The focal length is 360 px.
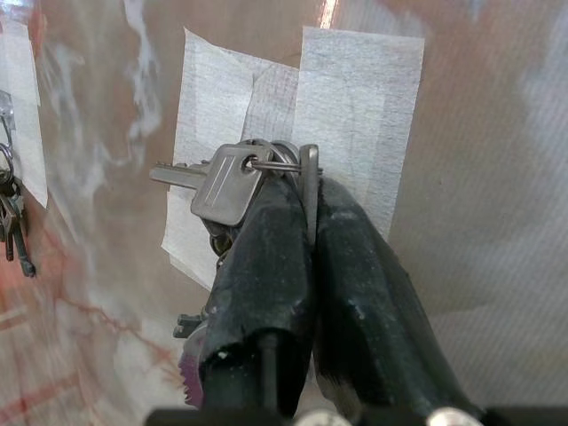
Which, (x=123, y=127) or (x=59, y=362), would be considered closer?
(x=123, y=127)

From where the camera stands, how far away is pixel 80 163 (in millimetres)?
190

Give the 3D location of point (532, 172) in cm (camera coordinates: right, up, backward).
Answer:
(5.2, 0.7, -7.4)

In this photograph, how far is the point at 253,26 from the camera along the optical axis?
112 millimetres

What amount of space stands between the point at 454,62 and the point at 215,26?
0.080 metres

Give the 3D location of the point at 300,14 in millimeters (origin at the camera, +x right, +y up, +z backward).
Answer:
(5, 55, -102)

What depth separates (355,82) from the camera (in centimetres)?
9.6

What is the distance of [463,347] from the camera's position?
8.8 centimetres

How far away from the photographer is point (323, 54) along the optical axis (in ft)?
0.328

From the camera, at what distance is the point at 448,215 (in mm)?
86

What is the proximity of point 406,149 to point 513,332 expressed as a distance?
49mm

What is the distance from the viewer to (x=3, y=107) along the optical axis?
0.241 metres

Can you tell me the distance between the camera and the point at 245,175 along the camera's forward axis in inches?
4.35

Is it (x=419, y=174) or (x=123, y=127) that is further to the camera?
(x=123, y=127)

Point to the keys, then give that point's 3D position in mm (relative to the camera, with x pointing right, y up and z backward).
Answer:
(226, 182), at (-18, 8, -114)

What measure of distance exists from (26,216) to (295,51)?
0.245 metres

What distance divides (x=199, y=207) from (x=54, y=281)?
185 millimetres
